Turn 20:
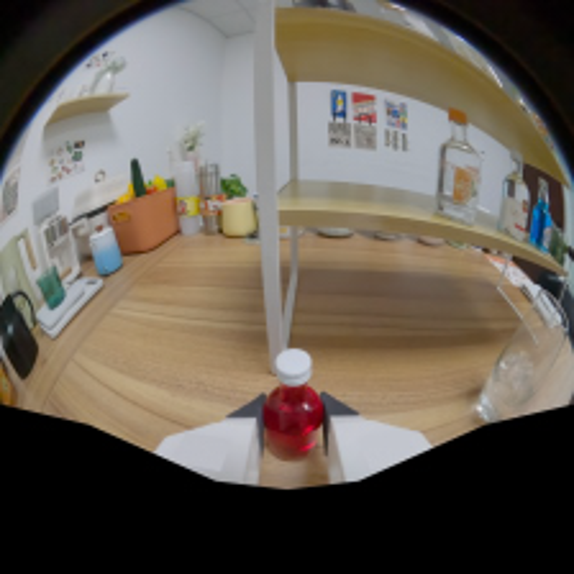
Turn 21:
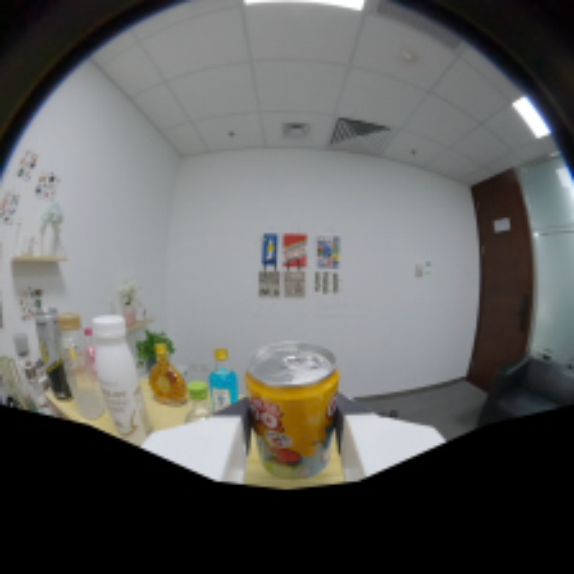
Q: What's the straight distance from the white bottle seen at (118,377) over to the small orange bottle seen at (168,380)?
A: 11.7 cm
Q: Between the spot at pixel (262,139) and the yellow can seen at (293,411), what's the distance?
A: 223.5 cm
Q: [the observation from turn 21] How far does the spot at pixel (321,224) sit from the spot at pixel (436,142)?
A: 146.7 cm
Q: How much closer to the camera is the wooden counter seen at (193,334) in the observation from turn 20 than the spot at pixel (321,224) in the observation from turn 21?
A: 169.5 cm
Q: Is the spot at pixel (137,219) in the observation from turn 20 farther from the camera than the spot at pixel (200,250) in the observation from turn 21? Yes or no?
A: no
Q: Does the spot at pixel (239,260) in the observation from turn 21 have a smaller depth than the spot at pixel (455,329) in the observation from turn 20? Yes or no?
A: no
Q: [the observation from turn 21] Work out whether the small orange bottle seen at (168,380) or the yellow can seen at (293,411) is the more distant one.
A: the small orange bottle
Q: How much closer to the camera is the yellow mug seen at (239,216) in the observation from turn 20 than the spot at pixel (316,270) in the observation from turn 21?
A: 145.2 cm
